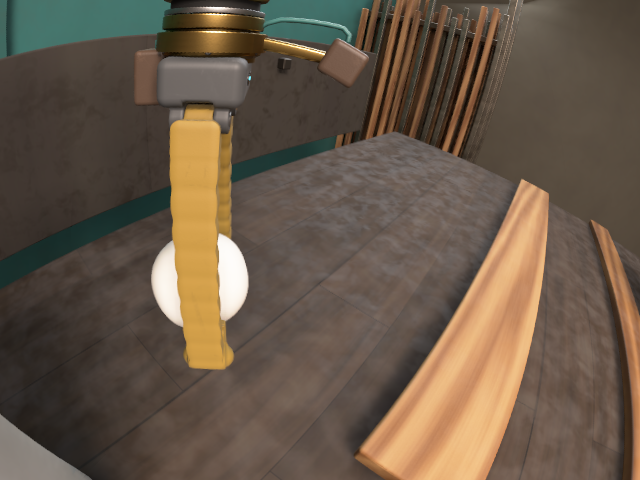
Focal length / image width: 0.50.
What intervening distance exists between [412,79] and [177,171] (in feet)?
6.627

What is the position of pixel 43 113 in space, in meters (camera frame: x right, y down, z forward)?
(-0.532, -0.243, 0.411)

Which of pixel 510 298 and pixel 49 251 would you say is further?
pixel 49 251

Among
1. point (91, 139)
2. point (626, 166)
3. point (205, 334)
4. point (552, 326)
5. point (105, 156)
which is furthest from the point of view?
point (626, 166)

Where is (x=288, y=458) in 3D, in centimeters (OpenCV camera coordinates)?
(-3.2, 22.2, 26.8)

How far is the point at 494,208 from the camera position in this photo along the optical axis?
0.880 metres

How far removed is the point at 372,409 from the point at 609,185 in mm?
2712

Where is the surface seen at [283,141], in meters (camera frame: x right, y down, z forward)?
(-0.130, -0.351, 1.088)

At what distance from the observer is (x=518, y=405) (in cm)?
34.2

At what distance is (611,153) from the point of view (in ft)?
5.403

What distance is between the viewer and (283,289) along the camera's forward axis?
18.47 inches

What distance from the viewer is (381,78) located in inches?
75.21

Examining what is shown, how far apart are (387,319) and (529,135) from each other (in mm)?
2416

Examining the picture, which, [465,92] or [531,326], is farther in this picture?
[465,92]

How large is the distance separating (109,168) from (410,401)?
735 mm

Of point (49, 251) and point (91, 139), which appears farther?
point (49, 251)

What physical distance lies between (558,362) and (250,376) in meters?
0.499

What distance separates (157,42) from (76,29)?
41.05 inches

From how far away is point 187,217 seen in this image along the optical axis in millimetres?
179

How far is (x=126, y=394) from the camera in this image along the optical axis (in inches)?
11.10

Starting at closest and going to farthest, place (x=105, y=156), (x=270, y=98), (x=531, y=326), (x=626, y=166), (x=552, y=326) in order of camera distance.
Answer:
1. (x=531, y=326)
2. (x=552, y=326)
3. (x=105, y=156)
4. (x=270, y=98)
5. (x=626, y=166)

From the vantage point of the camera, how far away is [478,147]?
2.095 m

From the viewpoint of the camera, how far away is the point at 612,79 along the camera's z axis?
1.417 metres
